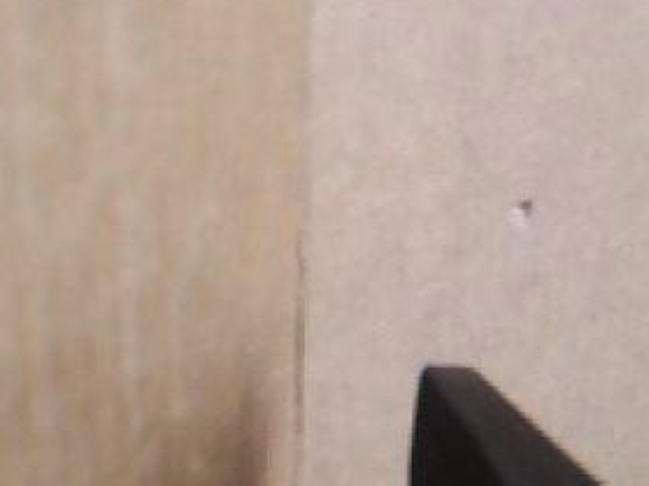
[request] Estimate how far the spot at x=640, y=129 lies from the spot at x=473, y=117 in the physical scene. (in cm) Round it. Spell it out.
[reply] four centimetres
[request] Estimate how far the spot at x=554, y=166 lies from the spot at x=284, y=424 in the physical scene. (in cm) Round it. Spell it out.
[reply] six centimetres
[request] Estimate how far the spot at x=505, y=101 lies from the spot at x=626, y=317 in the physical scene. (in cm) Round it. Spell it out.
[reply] five centimetres
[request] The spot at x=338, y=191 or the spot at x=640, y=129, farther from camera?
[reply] the spot at x=640, y=129
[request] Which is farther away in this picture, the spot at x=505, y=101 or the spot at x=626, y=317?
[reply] the spot at x=626, y=317
